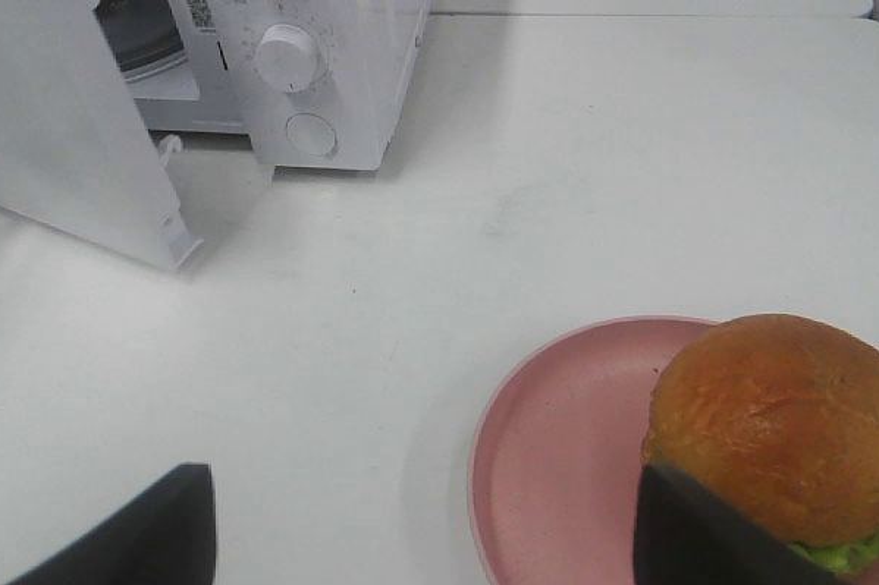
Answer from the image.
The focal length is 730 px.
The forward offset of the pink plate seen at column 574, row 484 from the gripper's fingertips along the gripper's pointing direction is 22 cm.
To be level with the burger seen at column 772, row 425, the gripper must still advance 15 cm.
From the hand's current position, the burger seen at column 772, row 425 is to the right.
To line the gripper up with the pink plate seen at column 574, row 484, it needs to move 8 cm right.
